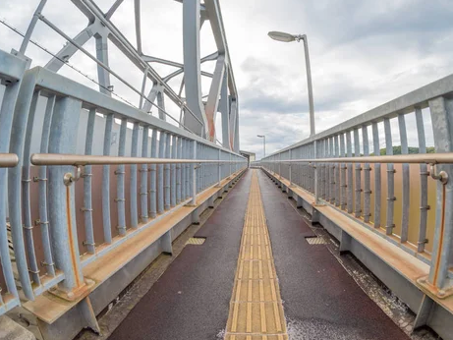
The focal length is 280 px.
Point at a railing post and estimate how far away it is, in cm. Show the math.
Position in the image: (66, 199)
Edges: (62, 99), (70, 300)
Apparent span = √((70 - 62)² + (300 - 99)²) = 201 px
Physical span ≈ 98.6 cm
Depth = focal length · physical span / apparent span = 280 · 98.6 / 201 = 137.4 cm
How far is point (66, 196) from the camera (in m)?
1.413
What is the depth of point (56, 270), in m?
1.395
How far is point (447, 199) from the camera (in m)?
1.353
